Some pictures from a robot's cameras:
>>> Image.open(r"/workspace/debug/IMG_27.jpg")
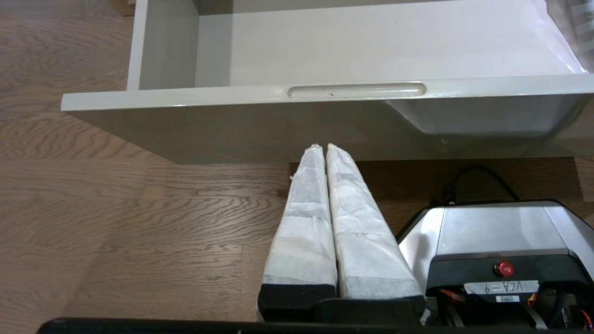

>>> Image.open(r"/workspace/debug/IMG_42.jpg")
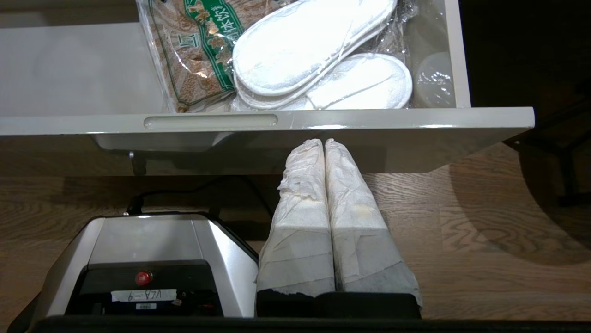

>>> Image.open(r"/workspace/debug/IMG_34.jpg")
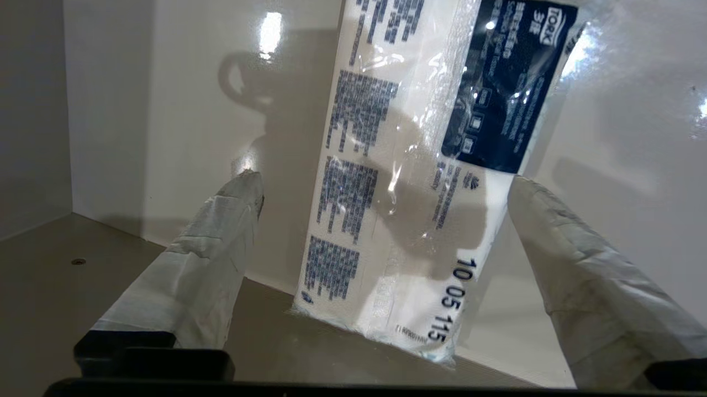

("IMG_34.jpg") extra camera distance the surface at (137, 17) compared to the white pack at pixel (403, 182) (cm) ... 4.5
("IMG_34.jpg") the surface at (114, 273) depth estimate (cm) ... 24.0
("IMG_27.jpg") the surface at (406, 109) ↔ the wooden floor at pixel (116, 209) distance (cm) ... 91.5
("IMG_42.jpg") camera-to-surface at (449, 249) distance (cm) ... 80.4
